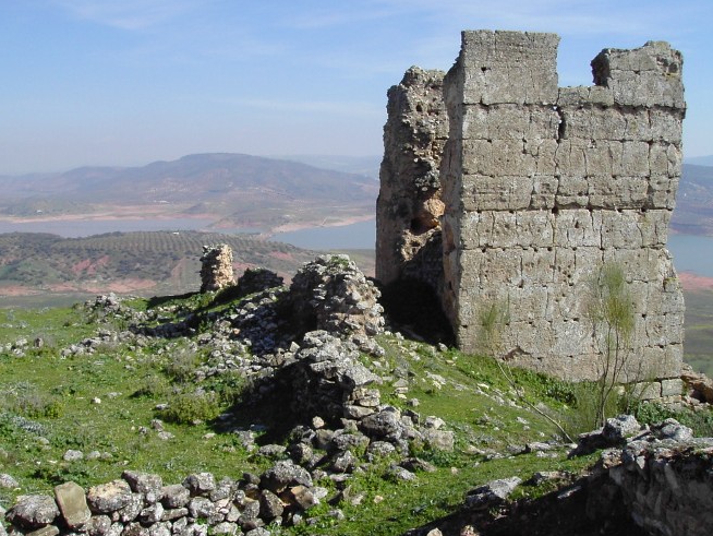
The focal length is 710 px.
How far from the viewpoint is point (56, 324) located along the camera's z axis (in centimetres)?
1862

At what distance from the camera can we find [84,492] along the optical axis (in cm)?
696

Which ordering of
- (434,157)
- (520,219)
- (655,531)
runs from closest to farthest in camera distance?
(655,531)
(520,219)
(434,157)

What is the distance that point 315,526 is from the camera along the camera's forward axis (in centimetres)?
718

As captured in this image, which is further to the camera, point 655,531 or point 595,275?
point 595,275

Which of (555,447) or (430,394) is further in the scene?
(430,394)

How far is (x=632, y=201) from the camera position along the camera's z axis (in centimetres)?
1379

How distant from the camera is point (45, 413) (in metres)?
10.5

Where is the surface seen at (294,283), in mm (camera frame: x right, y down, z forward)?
(-1335, 329, 15297)

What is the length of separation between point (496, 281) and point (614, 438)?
18.9 ft

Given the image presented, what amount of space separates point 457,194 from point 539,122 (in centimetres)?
199

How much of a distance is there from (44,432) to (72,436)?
0.39m

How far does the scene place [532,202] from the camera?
43.9ft

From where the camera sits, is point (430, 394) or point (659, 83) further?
point (659, 83)

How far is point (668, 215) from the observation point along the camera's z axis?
14.2 meters

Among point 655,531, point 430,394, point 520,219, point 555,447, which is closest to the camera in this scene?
point 655,531

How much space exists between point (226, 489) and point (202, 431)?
2.84 meters

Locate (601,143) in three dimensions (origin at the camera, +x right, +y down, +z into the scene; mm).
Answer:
(4604, -2343, 13484)

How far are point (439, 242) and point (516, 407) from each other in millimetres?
5233

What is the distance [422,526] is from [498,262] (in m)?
7.55

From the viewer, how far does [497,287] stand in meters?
13.5

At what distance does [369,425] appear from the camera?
9.17 metres

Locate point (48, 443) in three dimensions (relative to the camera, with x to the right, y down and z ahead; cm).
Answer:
(-391, 223, 890)
